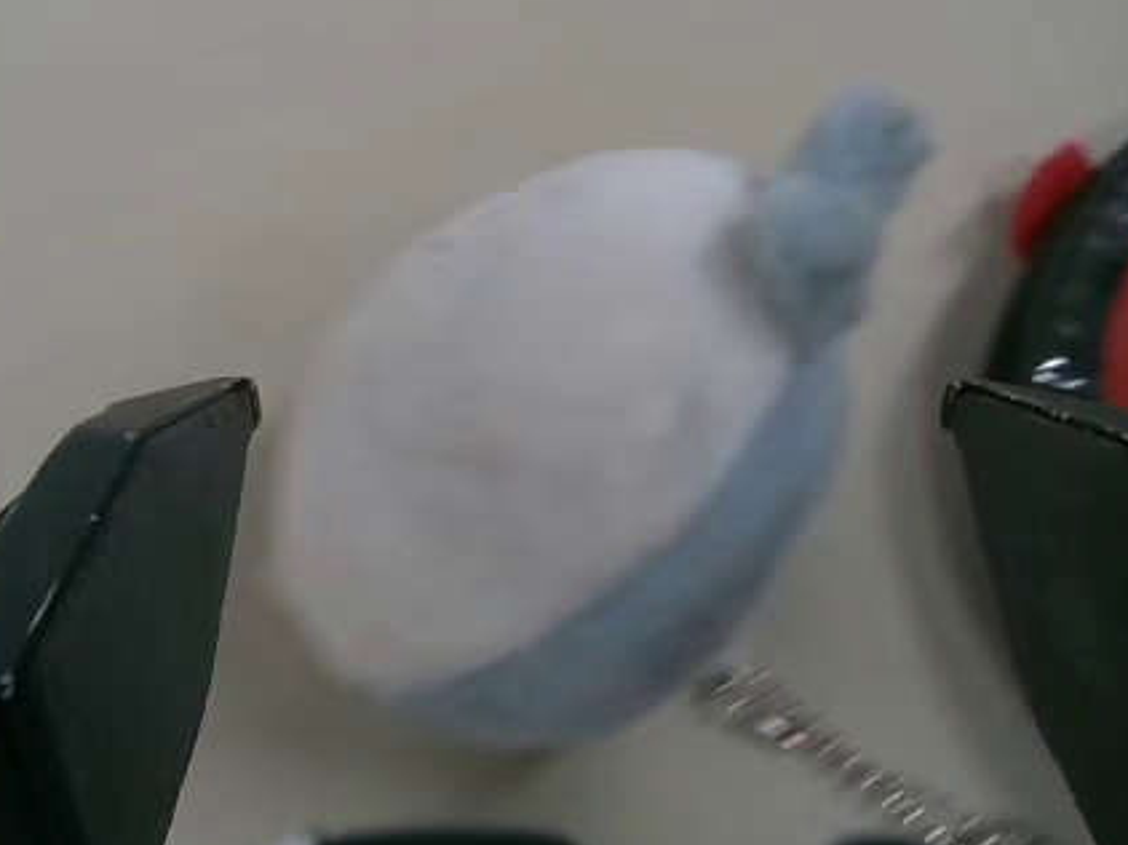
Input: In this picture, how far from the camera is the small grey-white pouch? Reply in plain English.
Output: I'd estimate 12.5 centimeters.
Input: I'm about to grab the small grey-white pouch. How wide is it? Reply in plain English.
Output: Something like 6.5 centimeters.
